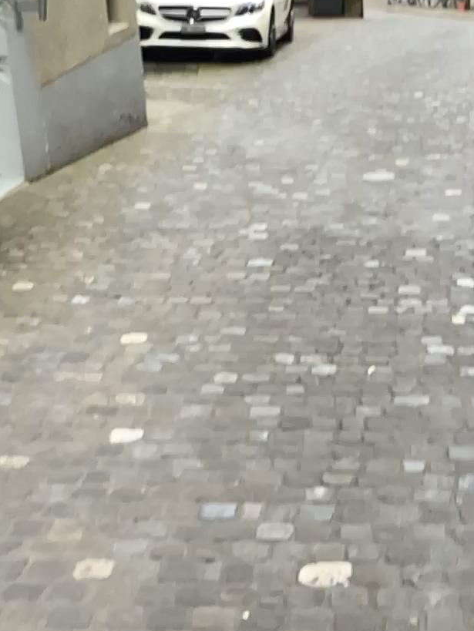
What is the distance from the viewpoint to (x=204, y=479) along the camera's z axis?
342 centimetres

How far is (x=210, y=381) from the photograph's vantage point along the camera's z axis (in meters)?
4.10

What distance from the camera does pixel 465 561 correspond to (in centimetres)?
293

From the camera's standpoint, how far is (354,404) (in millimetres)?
3891

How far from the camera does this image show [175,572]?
9.65 ft

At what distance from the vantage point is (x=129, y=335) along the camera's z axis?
14.9ft

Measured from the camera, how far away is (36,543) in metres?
3.09
